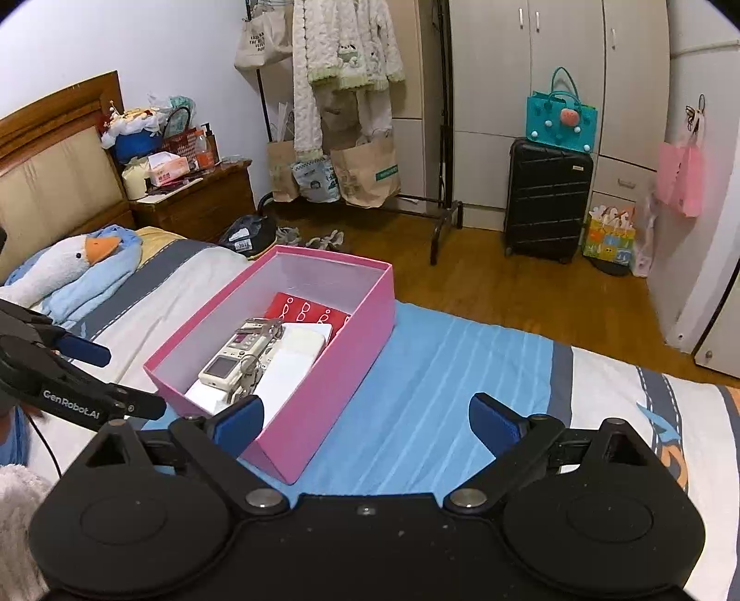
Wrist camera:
Checking point (408, 180) against point (385, 361), the farther from the camera turns out to be point (408, 180).
Checking point (410, 235) against point (140, 137), the farther from the camera turns out to be point (410, 235).
Checking point (482, 58) against point (139, 76), the farther from the camera turns out to be point (482, 58).
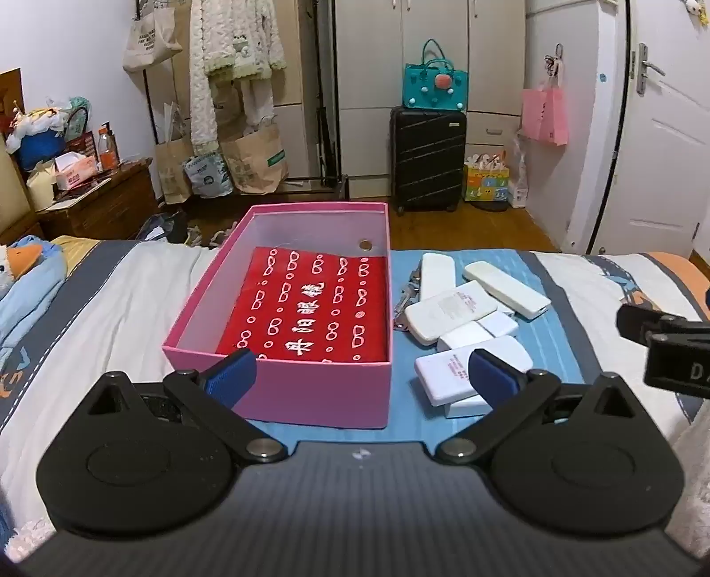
Checking point (249, 142) against point (472, 331), the farther from the camera turns out to be point (249, 142).
Checking point (586, 179) against point (370, 119), the farther from the camera turns out to be point (370, 119).
Checking point (583, 100) against point (519, 141), the farther from the camera turns out to be point (519, 141).
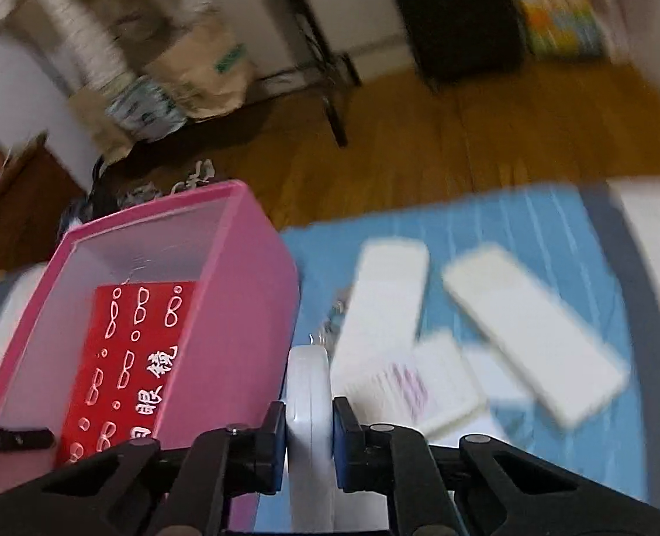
Checking point (71, 136) against point (231, 245), the farther from the camera turns out to be point (71, 136).
Checking point (657, 474) against point (152, 64), the farther from the camera turns out to be point (152, 64).
Checking point (14, 414) against point (93, 232), the farther from the camera turns out to be point (93, 232).
